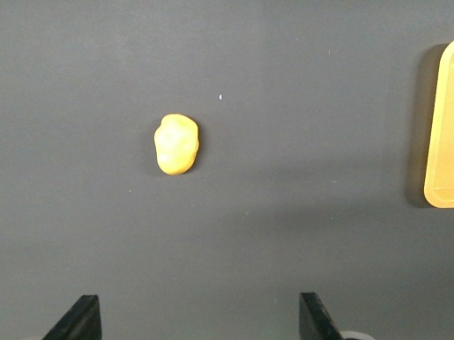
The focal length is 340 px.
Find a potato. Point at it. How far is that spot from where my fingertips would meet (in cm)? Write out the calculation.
Where the fingertips would meet: at (200, 316), depth ≈ 16.4 cm
Potato: at (177, 145), depth ≈ 50.9 cm
Forward = object depth − fingertip depth = 50.9 − 16.4 = 34.5 cm
Right of the fingertips ≈ -5.6 cm
Down from the fingertips ≈ -12.4 cm
Straight-line distance = √(forward² + right² + down²) = √(34.5² + (-5.6)² + (-12.4)²) = 37.1 cm
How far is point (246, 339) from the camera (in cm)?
66.8
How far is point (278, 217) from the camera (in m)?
0.595
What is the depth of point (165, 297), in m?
0.642
